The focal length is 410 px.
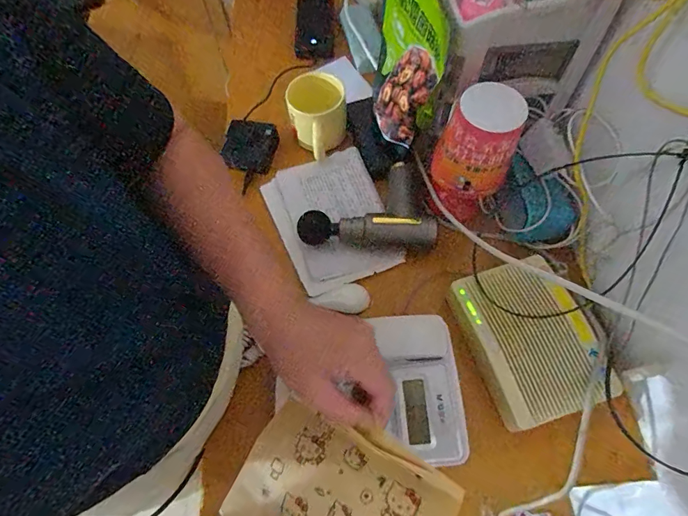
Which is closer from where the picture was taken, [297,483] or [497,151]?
[297,483]

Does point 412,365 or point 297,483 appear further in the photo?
point 412,365

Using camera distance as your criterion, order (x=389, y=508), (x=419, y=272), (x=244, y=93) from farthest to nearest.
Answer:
(x=244, y=93)
(x=419, y=272)
(x=389, y=508)

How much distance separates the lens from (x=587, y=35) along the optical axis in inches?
17.53

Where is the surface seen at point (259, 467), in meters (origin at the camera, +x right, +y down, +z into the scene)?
(-0.068, 0.169, 0.329)

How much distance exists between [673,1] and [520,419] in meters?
0.419

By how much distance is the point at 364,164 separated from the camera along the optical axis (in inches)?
25.03

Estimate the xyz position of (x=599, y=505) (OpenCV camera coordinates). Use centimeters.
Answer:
(34.9, 33.7, 55.7)

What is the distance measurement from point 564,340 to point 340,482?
0.302m

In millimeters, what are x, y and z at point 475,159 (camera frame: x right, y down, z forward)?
(149, -112, 464)

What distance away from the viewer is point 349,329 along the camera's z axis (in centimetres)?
31.4

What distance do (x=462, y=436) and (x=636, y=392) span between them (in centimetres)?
20.7

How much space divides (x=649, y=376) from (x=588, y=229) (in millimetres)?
176

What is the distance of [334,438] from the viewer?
1.090 ft

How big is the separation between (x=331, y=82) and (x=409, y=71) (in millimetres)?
134

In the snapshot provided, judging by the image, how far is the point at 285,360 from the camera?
313 millimetres

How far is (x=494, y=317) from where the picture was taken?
479mm

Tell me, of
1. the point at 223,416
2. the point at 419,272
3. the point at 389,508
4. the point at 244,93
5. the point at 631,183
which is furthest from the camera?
the point at 244,93

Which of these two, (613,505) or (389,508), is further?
(613,505)

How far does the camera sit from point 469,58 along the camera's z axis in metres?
0.449

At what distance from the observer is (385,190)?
0.623 meters

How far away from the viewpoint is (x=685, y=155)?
35.5 centimetres

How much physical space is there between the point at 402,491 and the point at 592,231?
38.8 centimetres
